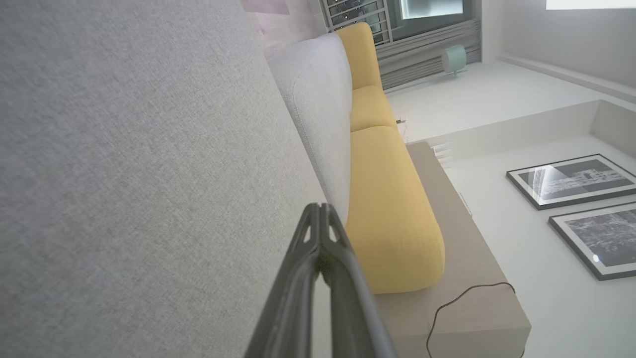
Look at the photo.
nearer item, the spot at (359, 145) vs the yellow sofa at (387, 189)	yellow sofa at (387, 189)
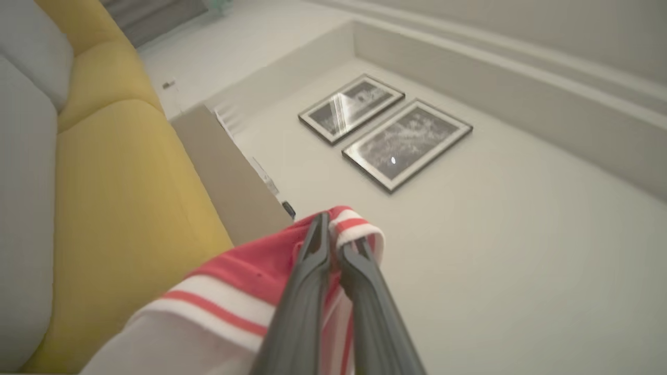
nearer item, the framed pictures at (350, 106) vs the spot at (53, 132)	spot at (53, 132)
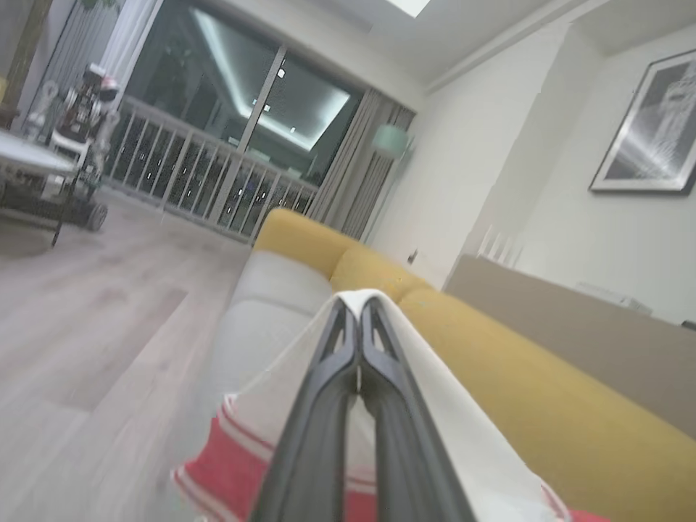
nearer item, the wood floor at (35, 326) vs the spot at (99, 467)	spot at (99, 467)
